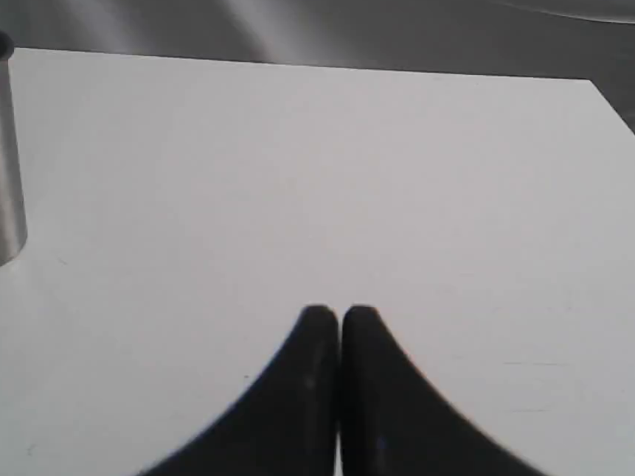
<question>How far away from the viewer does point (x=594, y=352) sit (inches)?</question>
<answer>14.8 in, roughly.</answer>
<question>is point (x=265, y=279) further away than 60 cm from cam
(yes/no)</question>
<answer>no</answer>
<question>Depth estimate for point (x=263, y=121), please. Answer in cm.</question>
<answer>Point (x=263, y=121) sits about 56.5 cm away.</answer>
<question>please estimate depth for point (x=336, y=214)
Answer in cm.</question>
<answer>About 46.2 cm.</answer>
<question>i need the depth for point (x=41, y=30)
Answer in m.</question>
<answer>Roughly 0.756 m from the viewpoint.</answer>
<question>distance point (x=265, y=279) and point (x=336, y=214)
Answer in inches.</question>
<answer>Roughly 3.5 in in a straight line.</answer>
